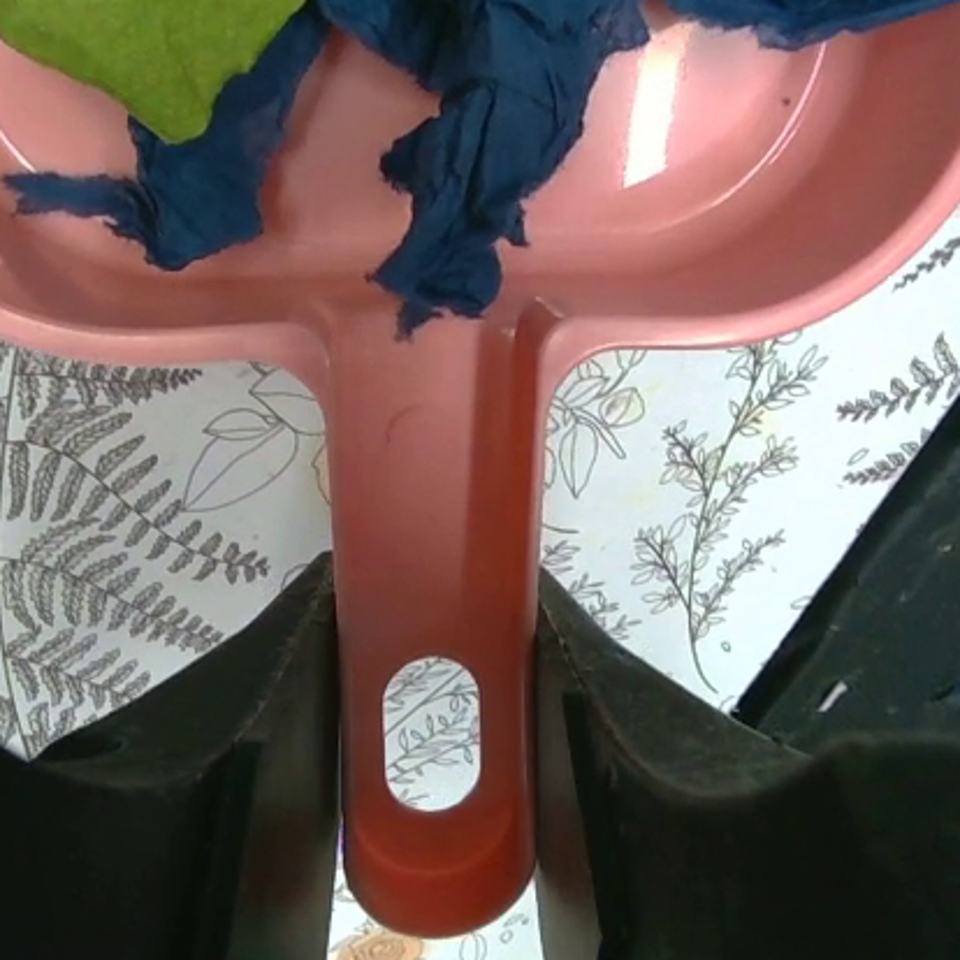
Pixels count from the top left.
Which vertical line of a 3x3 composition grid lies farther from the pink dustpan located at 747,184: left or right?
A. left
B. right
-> A
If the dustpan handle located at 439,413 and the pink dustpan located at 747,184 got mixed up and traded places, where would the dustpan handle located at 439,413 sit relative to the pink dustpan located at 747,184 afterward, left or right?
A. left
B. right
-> B
